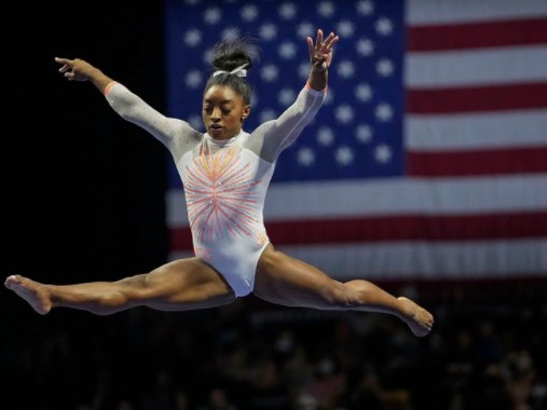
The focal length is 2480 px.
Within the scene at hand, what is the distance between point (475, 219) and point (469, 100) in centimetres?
109

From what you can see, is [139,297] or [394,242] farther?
[394,242]

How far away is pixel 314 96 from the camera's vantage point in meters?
11.6

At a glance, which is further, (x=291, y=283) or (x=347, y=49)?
(x=347, y=49)

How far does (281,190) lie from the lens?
76.6ft

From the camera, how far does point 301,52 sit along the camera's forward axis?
914 inches

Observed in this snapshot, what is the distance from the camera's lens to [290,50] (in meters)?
23.2

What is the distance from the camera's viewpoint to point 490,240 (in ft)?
75.3

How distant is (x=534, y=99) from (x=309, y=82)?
1118 cm

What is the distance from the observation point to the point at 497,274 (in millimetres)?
23152

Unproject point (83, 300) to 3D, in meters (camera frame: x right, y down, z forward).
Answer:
(-0.86, 0.43, 11.21)

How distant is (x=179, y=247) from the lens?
78.0 ft

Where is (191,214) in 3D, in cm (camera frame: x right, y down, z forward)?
(-40, 5, 1219)

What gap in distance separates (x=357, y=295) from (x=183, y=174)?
1059 millimetres

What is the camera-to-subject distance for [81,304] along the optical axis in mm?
11222

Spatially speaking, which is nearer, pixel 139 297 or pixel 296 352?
pixel 139 297

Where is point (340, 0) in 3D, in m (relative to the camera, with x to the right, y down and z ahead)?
(0.63, -1.92, 23.28)

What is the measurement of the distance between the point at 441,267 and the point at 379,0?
2563 millimetres

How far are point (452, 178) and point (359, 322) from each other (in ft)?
7.21

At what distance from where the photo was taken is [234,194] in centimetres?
1200

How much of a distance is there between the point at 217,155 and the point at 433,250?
36.9 ft
